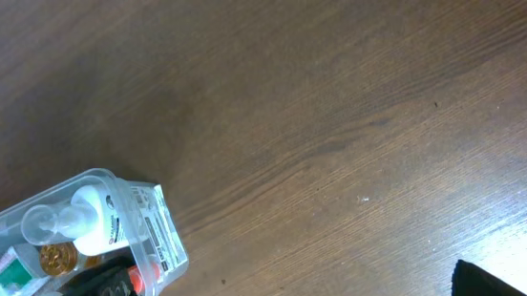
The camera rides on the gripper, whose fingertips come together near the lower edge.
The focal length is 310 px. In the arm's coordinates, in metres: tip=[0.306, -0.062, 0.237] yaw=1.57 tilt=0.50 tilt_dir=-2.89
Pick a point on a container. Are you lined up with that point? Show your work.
Container: pixel (137, 197)
Going straight down, the gripper lands at: (311, 215)
Gap right in the picture ≈ -0.168 m
Gap up in the picture ≈ 0.020 m
Picture right, in the arm's axes = (cos(yaw), sin(yaw)) = (cos(1.57), sin(1.57)) = (0.001, 1.000)
Picture up, in the arm's axes = (-sin(yaw), cos(yaw)) = (-1.000, 0.001)
Move = gap right · picture right + gap up · picture up = -0.168 · (0.001, 1.000) + 0.020 · (-1.000, 0.001) = (-0.020, -0.168) m
New position = tip + move = (0.306, -0.062) + (-0.020, -0.168) = (0.286, -0.230) m
Distance to move = √((-0.020)² + (-0.168)²) = 0.169 m
Lined up (within 0.02 m)? 0.169 ≥ 0.02, so no
